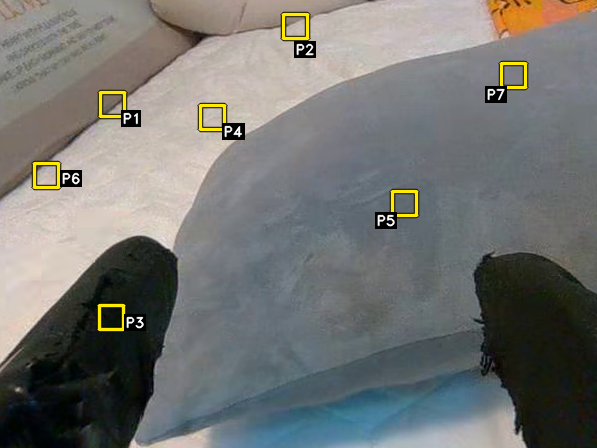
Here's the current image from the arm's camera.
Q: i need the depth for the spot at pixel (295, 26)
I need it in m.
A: ~0.972 m
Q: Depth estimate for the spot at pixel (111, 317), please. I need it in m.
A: ~0.071 m
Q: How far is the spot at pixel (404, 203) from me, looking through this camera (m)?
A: ~0.201 m
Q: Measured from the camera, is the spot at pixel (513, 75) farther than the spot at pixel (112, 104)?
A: no
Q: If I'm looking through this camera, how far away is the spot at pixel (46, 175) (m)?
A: ~0.707 m
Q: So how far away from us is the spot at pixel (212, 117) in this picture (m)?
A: ~0.707 m
